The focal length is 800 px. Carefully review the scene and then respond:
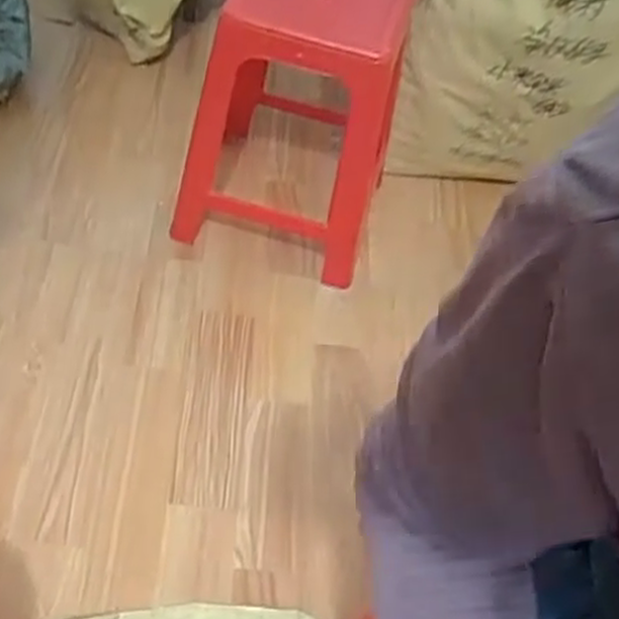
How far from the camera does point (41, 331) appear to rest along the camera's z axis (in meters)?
1.27

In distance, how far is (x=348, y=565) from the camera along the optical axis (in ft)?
3.58

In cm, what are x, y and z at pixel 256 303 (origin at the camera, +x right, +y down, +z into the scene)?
(-9.6, -0.9, 142.1)

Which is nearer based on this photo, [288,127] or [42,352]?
[42,352]

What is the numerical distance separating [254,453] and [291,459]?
0.06 metres

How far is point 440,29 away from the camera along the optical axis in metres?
1.55

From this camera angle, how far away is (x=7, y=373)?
121.8 centimetres

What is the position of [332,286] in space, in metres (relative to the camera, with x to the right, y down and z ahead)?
(0.040, -0.042, 1.512)

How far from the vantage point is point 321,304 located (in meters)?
1.47

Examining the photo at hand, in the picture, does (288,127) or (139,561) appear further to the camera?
(288,127)

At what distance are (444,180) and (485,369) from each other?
1578mm

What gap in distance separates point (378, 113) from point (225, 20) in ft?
1.03

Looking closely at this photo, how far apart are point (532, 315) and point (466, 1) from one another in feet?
4.66

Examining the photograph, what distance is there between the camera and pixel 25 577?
1.00 metres

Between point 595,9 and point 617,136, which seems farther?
point 595,9

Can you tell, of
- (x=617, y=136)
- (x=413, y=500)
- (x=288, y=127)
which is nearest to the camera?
(x=617, y=136)

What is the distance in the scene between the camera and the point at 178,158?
182.2 centimetres

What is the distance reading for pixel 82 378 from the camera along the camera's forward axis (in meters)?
1.26

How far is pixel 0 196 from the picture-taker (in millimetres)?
1534

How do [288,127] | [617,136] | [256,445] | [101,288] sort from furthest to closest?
[288,127] > [101,288] > [256,445] > [617,136]

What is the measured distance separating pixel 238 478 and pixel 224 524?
7.9 centimetres

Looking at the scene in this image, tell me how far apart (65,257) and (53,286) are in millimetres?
115

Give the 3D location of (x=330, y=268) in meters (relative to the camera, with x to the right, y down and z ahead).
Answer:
(0.036, -0.075, 1.509)
